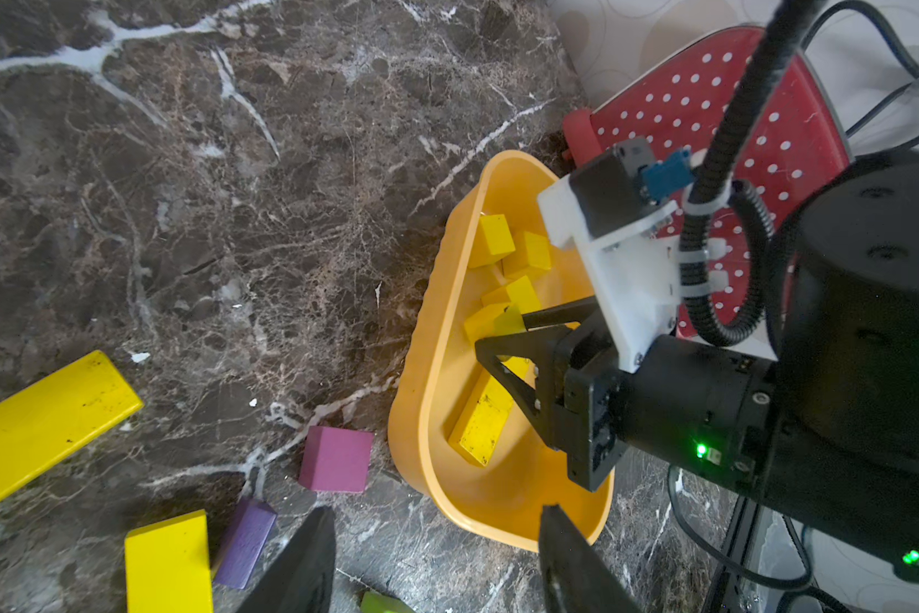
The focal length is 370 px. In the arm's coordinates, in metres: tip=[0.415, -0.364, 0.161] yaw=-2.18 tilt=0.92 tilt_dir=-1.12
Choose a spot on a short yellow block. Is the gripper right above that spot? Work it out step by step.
Short yellow block: at (169, 575)
Spot straight below the gripper: (311, 483)
Error right in the image: about -0.055 m
Error up in the image: about -0.033 m
Image right, in the arm's axes = (cos(yaw), sin(yaw)) = (cos(-2.18), sin(-2.18)) = (-0.572, -0.820)
Image up, in the arm's axes = (-sin(yaw), cos(yaw)) = (0.820, -0.572)
Move = error right * image right + error up * image up = -0.055 * (-0.572, -0.820) + (-0.033) * (0.820, -0.572) = (0.004, 0.064) m
Goal = tip + move = (0.415, -0.364) + (0.004, 0.064) = (0.419, -0.300) m
Length of the move = sqrt(0.004^2 + 0.064^2) = 0.064 m
Lined up (within 0.02 m)? 0.064 >= 0.02, so no
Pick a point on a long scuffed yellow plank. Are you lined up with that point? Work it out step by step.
Long scuffed yellow plank: at (14, 432)
Spot straight below the gripper: (311, 483)
Error right in the image: about -0.114 m
Error up in the image: about 0.023 m
Image right, in the arm's axes = (cos(yaw), sin(yaw)) = (cos(-2.18), sin(-2.18)) = (-0.572, -0.820)
Image up, in the arm's axes = (-sin(yaw), cos(yaw)) = (0.820, -0.572)
Move = error right * image right + error up * image up = -0.114 * (-0.572, -0.820) + 0.023 * (0.820, -0.572) = (0.084, 0.080) m
Goal = tip + move = (0.415, -0.364) + (0.084, 0.080) = (0.499, -0.284) m
Length of the move = sqrt(0.084^2 + 0.080^2) = 0.116 m
Lined up (within 0.02 m)? 0.116 >= 0.02, so no
